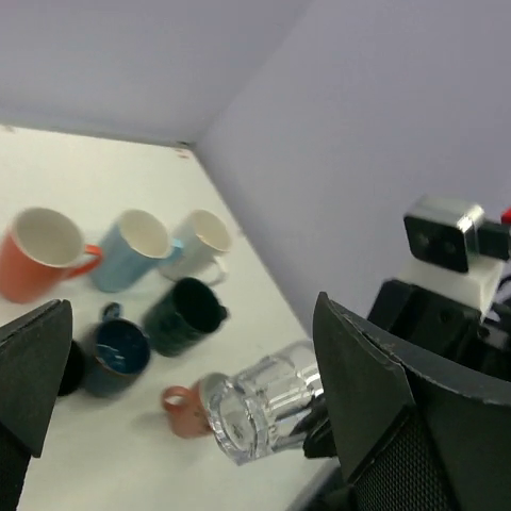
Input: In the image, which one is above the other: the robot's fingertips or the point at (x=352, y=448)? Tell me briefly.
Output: The robot's fingertips appear above the point at (x=352, y=448) in the image.
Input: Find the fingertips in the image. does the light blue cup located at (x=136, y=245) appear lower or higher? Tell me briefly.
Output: In the image, the light blue cup located at (x=136, y=245) appears higher than the fingertips.
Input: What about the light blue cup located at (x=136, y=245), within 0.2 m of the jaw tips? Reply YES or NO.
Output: NO
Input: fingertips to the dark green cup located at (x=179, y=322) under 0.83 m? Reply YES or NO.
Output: YES
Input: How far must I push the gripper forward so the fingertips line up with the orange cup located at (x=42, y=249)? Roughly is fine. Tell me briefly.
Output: Something like 0.25 m.
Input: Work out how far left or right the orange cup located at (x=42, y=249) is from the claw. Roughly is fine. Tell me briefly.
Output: Something like 0.19 m left.
